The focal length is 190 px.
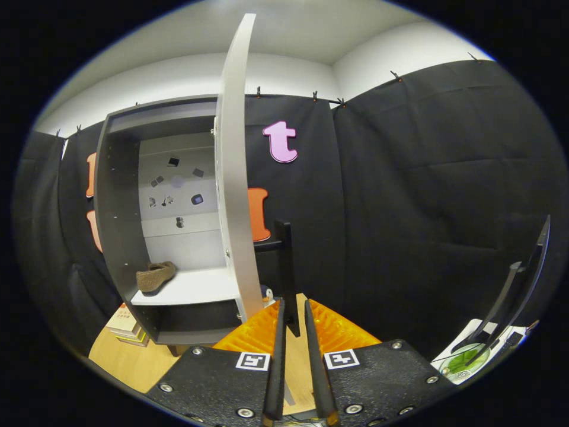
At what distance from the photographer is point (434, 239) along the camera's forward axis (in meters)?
0.639

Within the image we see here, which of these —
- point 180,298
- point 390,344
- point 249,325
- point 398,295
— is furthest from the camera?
point 398,295

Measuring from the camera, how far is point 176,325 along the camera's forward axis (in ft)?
1.655

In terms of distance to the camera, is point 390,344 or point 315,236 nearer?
point 390,344

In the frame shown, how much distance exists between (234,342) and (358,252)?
3.660ft

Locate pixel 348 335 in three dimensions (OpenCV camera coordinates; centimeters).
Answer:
(3.4, 7.4, 8.0)

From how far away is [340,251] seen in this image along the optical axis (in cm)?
110.1

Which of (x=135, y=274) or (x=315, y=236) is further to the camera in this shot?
(x=315, y=236)

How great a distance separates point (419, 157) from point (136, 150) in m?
1.195

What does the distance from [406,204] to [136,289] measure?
1.158m

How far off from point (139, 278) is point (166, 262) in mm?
187

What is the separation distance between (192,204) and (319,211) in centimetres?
65.8

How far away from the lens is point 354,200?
1.085 m

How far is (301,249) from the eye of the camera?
1033 millimetres

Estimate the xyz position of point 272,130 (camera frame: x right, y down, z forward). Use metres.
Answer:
(-0.066, -0.528, 0.990)

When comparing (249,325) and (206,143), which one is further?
(206,143)

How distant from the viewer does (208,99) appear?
1.234ft

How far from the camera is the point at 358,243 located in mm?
1068

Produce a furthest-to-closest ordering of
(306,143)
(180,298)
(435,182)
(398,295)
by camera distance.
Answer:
(306,143) > (398,295) > (435,182) > (180,298)

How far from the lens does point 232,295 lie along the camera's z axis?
48.0cm

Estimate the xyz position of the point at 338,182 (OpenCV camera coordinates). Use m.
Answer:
(0.317, -0.208, 1.099)

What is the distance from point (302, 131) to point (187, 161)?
2.238 feet

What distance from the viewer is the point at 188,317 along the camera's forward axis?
1.872 ft
